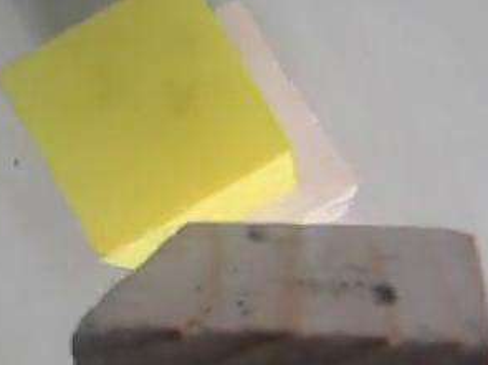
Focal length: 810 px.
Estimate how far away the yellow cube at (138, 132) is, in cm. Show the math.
Actual size ~ 5.9 cm
Opposite edges: (56, 179), (246, 72)
Size in the image = sqrt((246 - 56)**2 + (179 - 72)**2) = 218 px
Depth = focal length * actual size / size in the image = 810 * 5.9 / 218 = 21.9 cm
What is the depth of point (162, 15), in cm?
22.5
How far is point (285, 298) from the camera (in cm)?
9.8
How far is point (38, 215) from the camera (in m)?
0.361
